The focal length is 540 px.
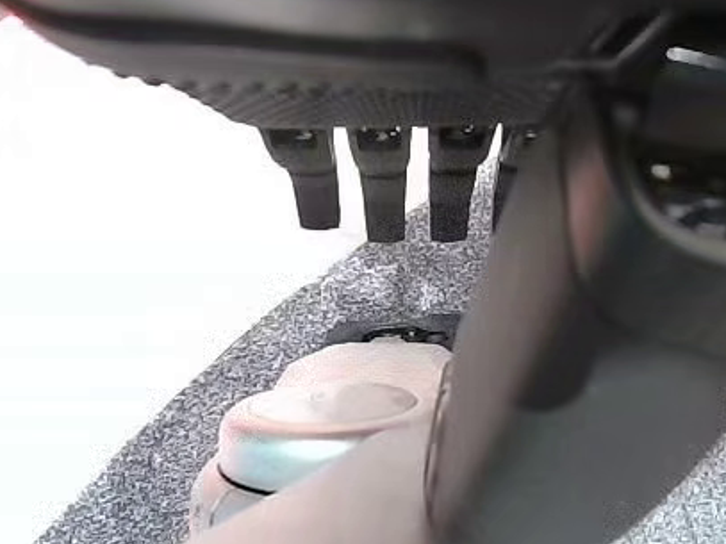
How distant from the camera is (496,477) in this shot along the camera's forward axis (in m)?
0.099

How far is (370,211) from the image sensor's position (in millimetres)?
169

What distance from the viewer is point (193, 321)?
0.506 m

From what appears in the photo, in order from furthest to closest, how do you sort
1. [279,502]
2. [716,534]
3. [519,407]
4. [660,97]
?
1. [716,534]
2. [279,502]
3. [519,407]
4. [660,97]

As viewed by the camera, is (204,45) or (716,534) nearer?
(204,45)

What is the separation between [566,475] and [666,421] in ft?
0.074

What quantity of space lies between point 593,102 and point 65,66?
0.600m

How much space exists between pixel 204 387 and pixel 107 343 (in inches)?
3.75

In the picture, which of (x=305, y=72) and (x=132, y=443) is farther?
(x=132, y=443)

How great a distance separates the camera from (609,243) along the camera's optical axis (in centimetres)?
5.9

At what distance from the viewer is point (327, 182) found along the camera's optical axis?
0.150m

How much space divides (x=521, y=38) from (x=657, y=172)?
2.1 cm

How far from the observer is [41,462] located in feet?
1.610

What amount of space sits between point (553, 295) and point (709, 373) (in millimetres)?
21

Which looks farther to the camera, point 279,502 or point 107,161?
point 107,161

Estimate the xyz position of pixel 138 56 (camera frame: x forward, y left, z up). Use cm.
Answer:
(6.4, 2.6, 2.5)

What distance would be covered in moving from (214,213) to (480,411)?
455mm

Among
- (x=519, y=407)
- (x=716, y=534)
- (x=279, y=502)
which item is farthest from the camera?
(x=716, y=534)

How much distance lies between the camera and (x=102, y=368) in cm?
50.3

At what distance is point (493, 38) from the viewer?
2.38 inches

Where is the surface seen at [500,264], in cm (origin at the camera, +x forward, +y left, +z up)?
(8.4, -2.2, 0.1)

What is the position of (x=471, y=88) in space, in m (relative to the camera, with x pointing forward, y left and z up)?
(0.068, -0.014, 0.023)

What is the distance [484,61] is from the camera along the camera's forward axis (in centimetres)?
6.3
